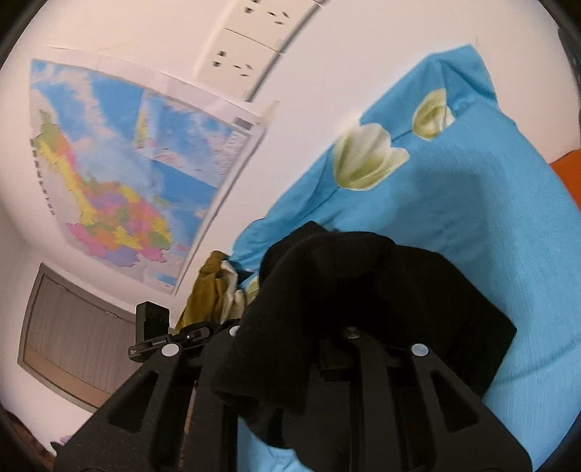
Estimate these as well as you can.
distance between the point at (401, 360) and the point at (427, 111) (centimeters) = 30.3
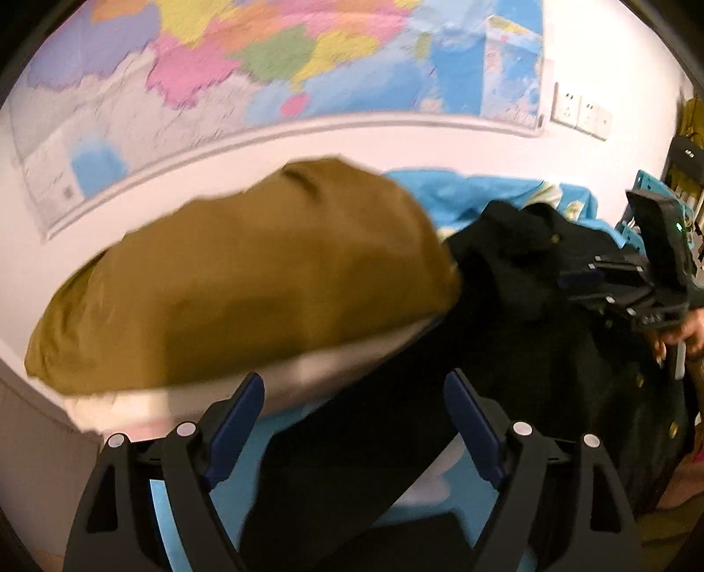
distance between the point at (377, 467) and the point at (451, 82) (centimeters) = 47.0
